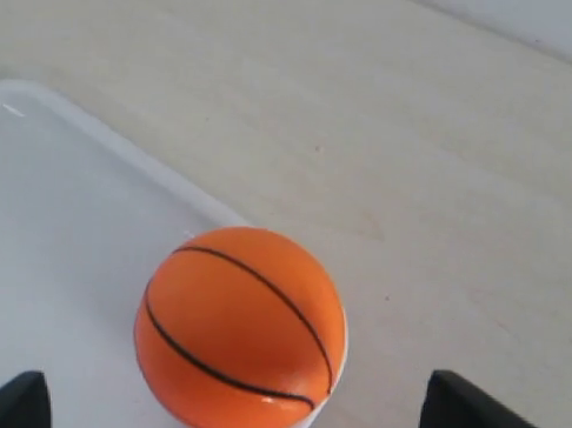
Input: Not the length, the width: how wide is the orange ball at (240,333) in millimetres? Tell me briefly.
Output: Just about 57 mm.
